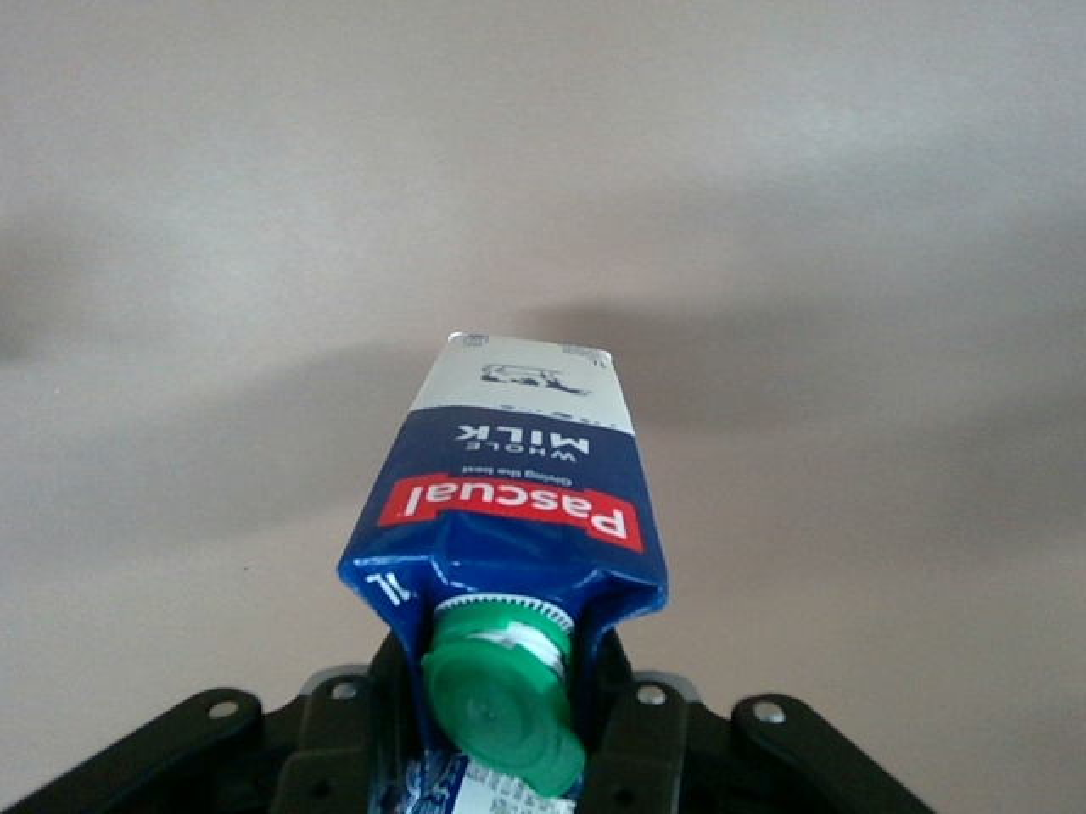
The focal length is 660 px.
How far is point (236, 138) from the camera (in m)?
0.375
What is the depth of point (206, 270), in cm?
39.4
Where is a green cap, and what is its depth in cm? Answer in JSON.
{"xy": [499, 702], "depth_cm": 12.0}
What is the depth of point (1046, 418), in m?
0.461
